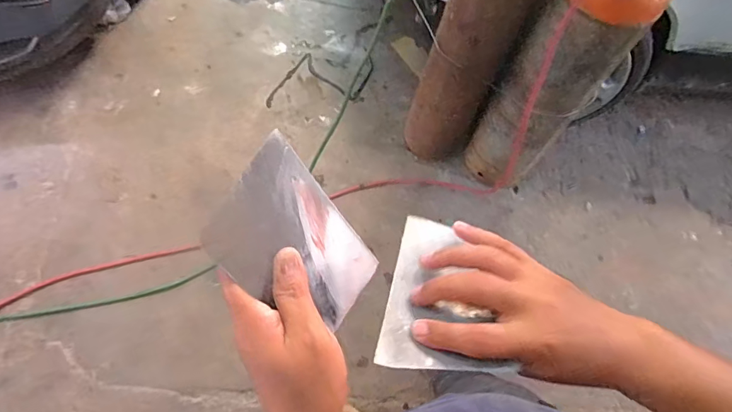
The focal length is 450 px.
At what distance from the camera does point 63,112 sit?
169.8 cm

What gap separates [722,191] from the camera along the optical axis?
1866mm

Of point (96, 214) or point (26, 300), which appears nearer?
point (26, 300)

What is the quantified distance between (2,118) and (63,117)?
0.20m

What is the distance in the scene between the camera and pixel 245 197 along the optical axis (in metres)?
0.29

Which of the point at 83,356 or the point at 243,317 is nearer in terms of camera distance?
the point at 243,317

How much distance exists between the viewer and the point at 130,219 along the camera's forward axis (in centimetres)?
158.8

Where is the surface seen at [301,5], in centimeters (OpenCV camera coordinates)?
(-28.5, -88.4, 202.0)

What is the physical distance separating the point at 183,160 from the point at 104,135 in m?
0.30

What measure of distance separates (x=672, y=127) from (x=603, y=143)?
14.24 inches

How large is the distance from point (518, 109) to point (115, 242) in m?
1.39

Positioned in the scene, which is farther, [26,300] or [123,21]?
[123,21]

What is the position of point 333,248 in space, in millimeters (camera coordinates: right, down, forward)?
(-25, 32, 343)

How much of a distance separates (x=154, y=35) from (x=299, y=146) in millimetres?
778

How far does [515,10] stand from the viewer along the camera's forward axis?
1146 millimetres

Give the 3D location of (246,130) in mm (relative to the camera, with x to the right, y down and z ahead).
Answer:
(-458, -290, 1744)

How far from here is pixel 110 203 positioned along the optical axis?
1.59 m

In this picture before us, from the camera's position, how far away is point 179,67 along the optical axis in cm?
182.9

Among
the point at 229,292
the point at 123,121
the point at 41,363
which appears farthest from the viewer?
the point at 123,121

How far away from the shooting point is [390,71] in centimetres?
190.9

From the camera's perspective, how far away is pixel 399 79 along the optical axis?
1898mm

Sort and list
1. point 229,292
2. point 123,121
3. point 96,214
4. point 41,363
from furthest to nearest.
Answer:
point 123,121
point 96,214
point 41,363
point 229,292

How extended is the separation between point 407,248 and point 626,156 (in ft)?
5.95
